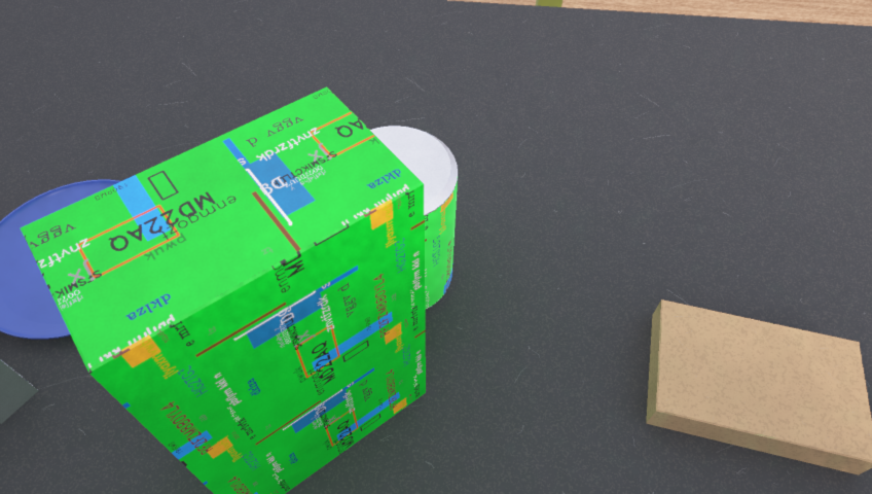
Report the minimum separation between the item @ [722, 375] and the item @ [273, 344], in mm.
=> 136
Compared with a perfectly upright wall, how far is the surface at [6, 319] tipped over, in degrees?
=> 70
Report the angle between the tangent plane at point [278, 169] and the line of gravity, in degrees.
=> 90
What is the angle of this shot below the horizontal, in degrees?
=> 54
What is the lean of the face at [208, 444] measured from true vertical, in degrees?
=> 0
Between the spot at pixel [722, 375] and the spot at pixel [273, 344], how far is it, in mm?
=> 275
